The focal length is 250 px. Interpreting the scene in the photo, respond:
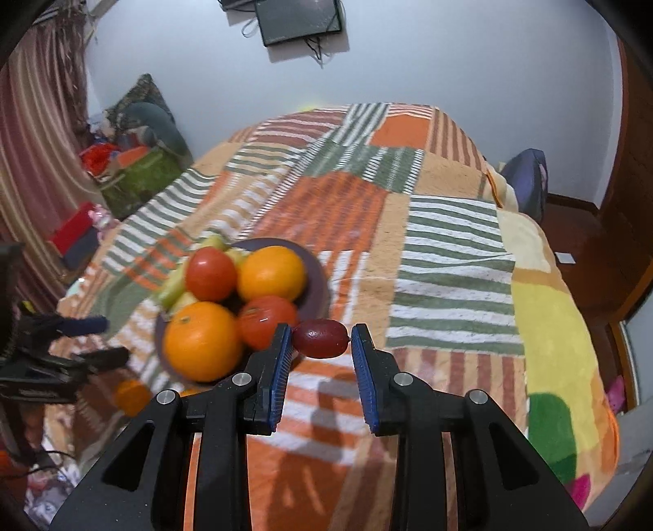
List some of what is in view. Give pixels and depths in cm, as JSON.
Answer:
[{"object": "plate", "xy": [318, 281], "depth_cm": 23.8}, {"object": "blanket", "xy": [449, 261], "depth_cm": 24.1}, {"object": "small tomato", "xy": [267, 321], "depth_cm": 17.7}]

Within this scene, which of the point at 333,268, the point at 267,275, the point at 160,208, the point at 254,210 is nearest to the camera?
the point at 267,275

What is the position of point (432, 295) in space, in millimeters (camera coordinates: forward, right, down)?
(223, 108, 23)

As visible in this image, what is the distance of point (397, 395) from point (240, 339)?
0.144 m

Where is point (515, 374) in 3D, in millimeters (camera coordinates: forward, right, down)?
(145, 159, 84)

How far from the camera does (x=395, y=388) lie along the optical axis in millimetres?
74

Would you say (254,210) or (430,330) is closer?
(430,330)

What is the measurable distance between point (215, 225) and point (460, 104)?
4.453 ft

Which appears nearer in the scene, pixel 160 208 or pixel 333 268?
pixel 333 268

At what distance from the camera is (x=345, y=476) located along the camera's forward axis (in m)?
0.126

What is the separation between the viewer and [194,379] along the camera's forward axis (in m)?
0.168

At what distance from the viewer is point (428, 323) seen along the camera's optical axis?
0.208 meters

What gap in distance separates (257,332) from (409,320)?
0.132 meters

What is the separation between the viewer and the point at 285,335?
11.0cm

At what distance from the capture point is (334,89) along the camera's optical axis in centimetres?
107.0

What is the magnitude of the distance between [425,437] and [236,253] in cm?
25.5

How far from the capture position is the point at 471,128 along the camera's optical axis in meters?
1.040

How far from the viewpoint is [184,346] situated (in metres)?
0.162
